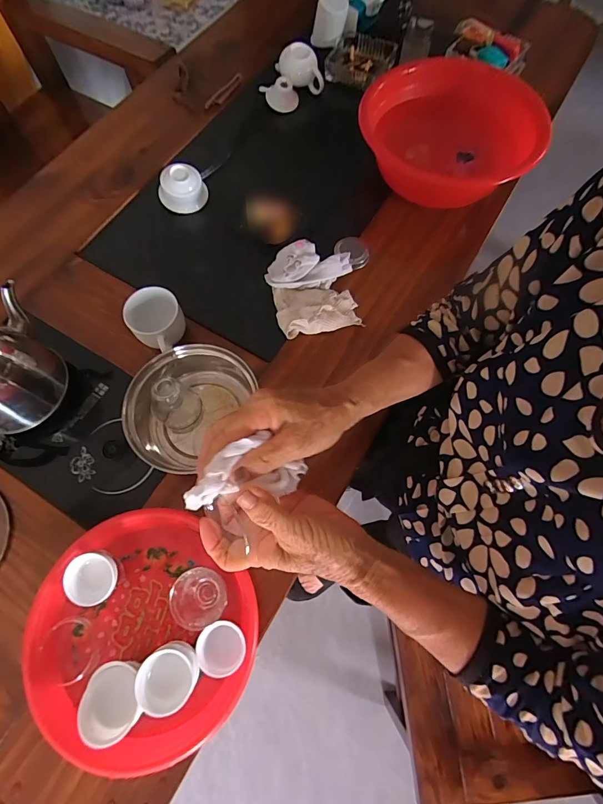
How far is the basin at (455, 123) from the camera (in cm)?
67.6
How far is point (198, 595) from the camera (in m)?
0.423
